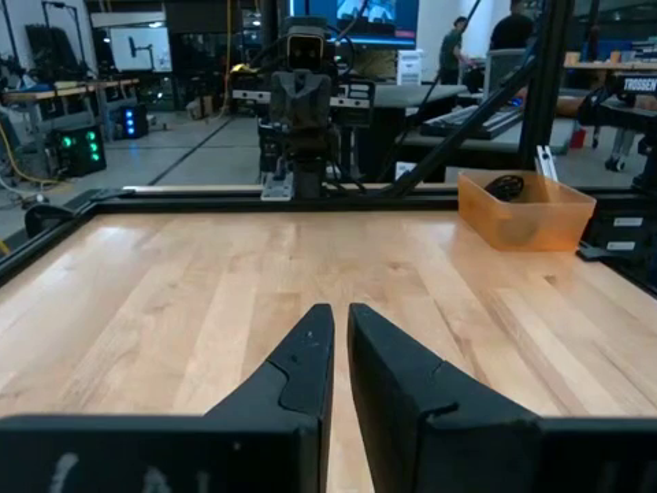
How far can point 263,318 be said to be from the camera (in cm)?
42.6

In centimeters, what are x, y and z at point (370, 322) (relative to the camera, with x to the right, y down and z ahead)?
(0.8, 1.6, 9.3)

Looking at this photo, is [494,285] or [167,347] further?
[494,285]

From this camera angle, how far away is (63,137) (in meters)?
4.149

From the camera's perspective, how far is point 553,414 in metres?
0.306

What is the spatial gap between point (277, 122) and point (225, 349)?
30.5 centimetres

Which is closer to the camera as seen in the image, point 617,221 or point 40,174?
point 617,221

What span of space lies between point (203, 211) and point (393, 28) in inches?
39.16

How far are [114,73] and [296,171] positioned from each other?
5.190m

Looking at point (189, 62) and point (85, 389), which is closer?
point (85, 389)

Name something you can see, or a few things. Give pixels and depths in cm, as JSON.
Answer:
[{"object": "bin", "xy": [526, 210], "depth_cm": 57.0}]

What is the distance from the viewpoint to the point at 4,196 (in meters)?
3.651

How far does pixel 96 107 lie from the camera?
16.648 feet

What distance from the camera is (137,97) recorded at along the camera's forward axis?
17.519 ft

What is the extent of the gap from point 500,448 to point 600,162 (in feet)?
15.822

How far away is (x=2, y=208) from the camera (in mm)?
3337

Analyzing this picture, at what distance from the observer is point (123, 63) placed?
193.04 inches

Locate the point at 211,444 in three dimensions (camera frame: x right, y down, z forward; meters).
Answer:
(-0.009, 0.016, 0.034)
